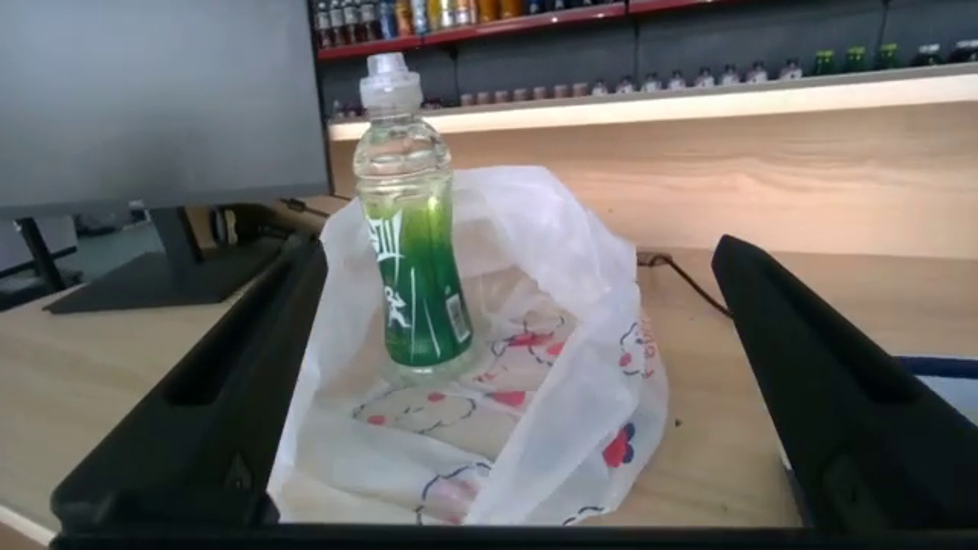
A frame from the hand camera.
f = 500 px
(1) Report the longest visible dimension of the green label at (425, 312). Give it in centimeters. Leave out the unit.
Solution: 12.7
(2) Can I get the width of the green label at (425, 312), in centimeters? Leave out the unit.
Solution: 5.8
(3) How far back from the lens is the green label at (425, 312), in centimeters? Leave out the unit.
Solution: 38.7
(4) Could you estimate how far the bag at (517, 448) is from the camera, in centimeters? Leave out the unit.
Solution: 25.1
